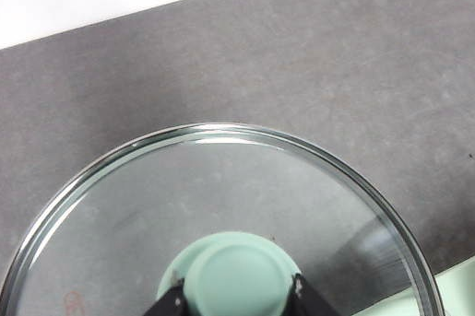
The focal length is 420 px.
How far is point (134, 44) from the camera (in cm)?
44.4
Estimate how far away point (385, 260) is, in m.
0.164
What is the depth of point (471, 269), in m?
0.323
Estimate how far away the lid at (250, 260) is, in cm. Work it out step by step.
Real size ≈ 14.7 cm
Edge pixels: (11, 267), (421, 256)
Size in pixels = √((421 - 11)² + (267 - 256)²) = 410 px
Distance from the camera = focal length × real size / size in pixels = 420 × 14.7 / 410 = 15.1 cm
